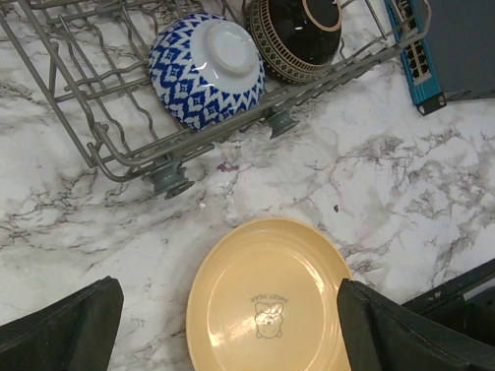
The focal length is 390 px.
Input: Is the dark brown bowl at (296,33) or the blue-white bowl at (207,71) located farther from the gripper's fingertips?
Output: dark brown bowl
Input: What's the sideways direction that gets the gripper clear of the plain yellow plate at (268,349)?
Output: left
Input: Relative to where the blue-white bowl at (207,71) is in the frame, is the plain yellow plate at (268,349) up or down?
Output: down
